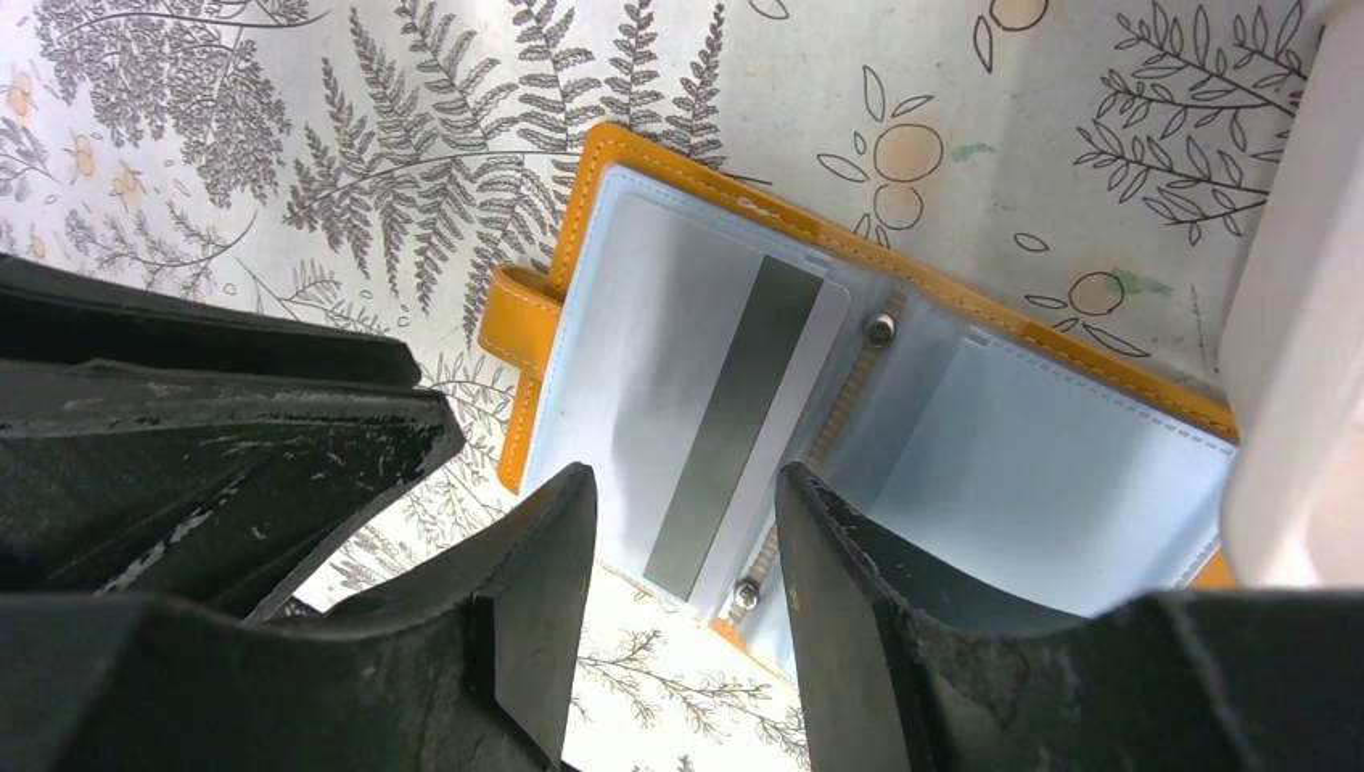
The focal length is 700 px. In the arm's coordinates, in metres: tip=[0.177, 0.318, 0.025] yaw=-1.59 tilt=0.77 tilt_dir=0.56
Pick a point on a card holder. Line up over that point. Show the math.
Card holder: at (1020, 451)
Going straight down, the gripper lands at: (702, 467)
Gap right in the image: about 0.064 m
Gap up in the image: about 0.014 m
Image right, in the arm's axes = (cos(yaw), sin(yaw)) = (cos(-1.59), sin(-1.59)) = (-0.019, -1.000)
Image up, in the arm's axes = (-sin(yaw), cos(yaw)) = (1.000, -0.019)
Move = gap right * image right + gap up * image up = 0.064 * (-0.019, -1.000) + 0.014 * (1.000, -0.019) = (0.013, -0.064) m
Goal = tip + move = (0.177, 0.318) + (0.013, -0.064) = (0.190, 0.254) m
Length of the move = sqrt(0.013^2 + (-0.064)^2) = 0.065 m
Already lined up (within 0.02 m)? 0.065 >= 0.02, so no
